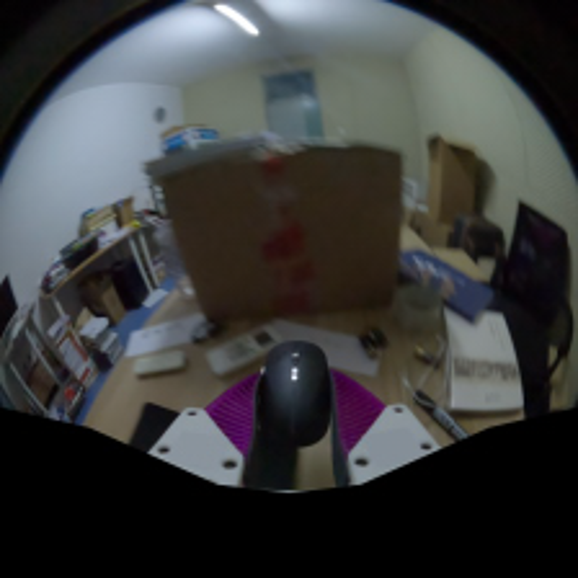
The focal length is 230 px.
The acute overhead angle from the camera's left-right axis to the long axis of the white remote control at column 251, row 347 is 31°.
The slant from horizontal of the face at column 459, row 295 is 6°.
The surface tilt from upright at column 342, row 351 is 89°.
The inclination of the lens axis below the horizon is 32°.
